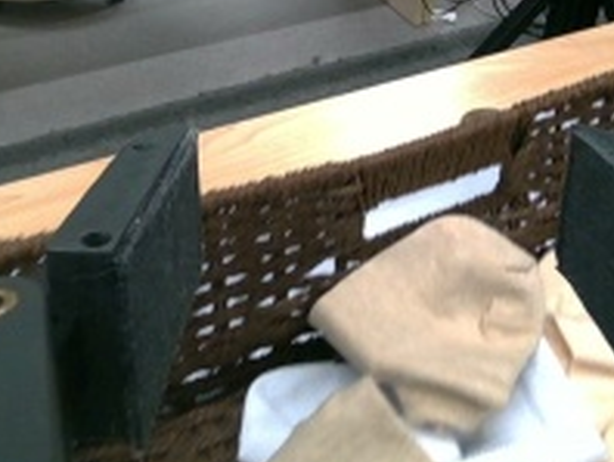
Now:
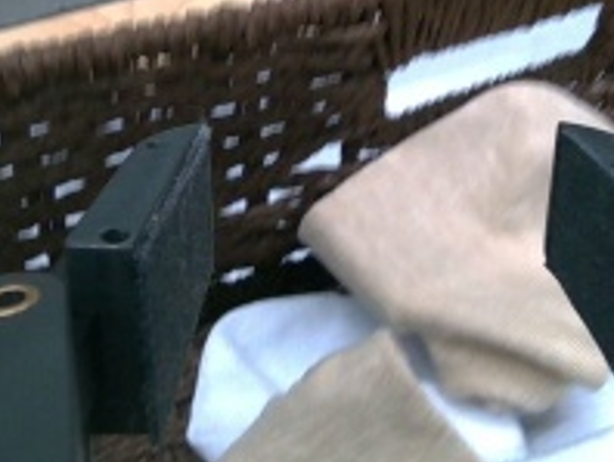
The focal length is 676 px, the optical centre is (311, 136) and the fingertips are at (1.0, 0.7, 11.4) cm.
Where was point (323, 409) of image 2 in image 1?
[331, 425]
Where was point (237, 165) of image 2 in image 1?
[269, 273]
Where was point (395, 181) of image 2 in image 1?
[370, 282]
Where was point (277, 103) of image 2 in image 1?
[296, 233]
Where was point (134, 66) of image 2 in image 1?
[218, 213]
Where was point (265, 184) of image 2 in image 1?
[286, 285]
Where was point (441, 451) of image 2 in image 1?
[406, 450]
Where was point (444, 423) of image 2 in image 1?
[407, 432]
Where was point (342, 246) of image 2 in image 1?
[338, 325]
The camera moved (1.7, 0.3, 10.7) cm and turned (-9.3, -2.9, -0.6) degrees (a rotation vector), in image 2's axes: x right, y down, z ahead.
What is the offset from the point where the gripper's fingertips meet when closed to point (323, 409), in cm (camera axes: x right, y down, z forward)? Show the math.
Same point in image 1: (331, 425)
Lens distortion: small
Corrected for the turn = (331, 425) rotated by (9.3, 2.9, 0.6) degrees = (361, 304)
Shift in y = 304 - 409 = -105 px
Pixels from centre = 304 - 136 = 168 px
Depth = (focal length × move down - pixels from centre × move ahead) / shift = (676 × 0.3 - 168 × 10.7) / (-105) = (202.8 - 1797.6) / (-105) = -1594.8 / (-105) = 15.2 cm
Right of the camera = (x - centre x) × depth / focal length = (323 - 311) × 15.2 / 676 = 0.3 cm
Down from the camera = (y - centre y) × depth / focal length = (409 - 136) × 15.2 / 676 = 6.1 cm
Offset = (right, down, depth) - fingertips = (0.3, 6.1, 15.2) - (1.0, 0.7, 11.4) = (-0.7, 5.4, 3.8) cm
If I closed now, would that point be between the fingertips? no
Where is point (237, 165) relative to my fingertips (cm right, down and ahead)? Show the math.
Same point in image 1: (269, 273)
Lens distortion: small
Corrected for the turn = (269, 273) rotated by (9.3, 2.9, 0.6) degrees = (303, 161)
Shift in x = 303 - 237 = 66 px
Pixels from centre = 303 - 311 = -8 px
Depth = (focal length × move right - pixels from centre × move ahead) / shift = (676 × 1.7 - (-8) × 10.7) / 66 = (1149.2 - (-85.6)) / 66 = 1234.8 / 66 = 18.7 cm
Right of the camera = (x - centre x) × depth / focal length = (237 - 311) × 18.7 / 676 = -2.0 cm
Down from the camera = (y - centre y) × depth / focal length = (165 - 136) × 18.7 / 676 = 0.8 cm
Offset = (right, down, depth) - fingertips = (-2.0, 0.8, 18.7) - (1.0, 0.7, 11.4) = (-3.0, 0.1, 7.3) cm
If I closed now, would that point be between the fingertips? no
